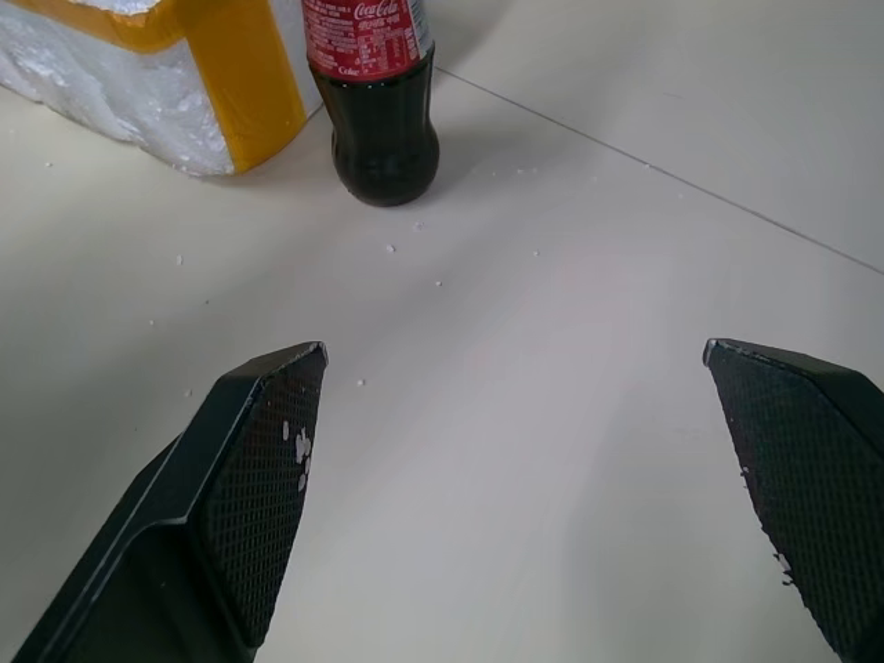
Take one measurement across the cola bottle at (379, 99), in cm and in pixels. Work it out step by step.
Actual span ≈ 4.8 cm
Opposite edges: (326, 105), (430, 94)
Span in pixels = √((430 − 326)² + (105 − 94)²) = 105 px
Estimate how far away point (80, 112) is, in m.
0.30
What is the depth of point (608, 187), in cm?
29.8
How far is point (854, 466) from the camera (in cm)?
6.4
